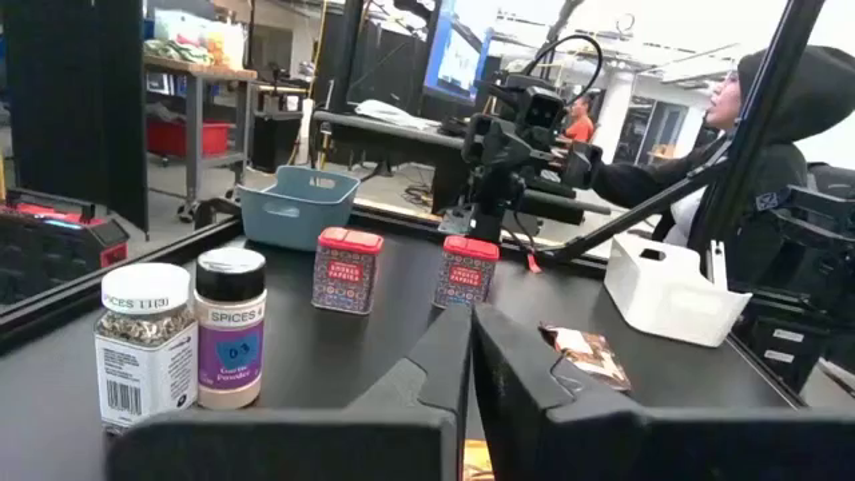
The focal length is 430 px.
Operator: If you stood in front of the camera looking at it, would the white cap located at (143, 287) be on your left?
Robot: No
Operator: In the camera image, which side of the black lid, right or left, is the one nearer the gripper?
Robot: Right
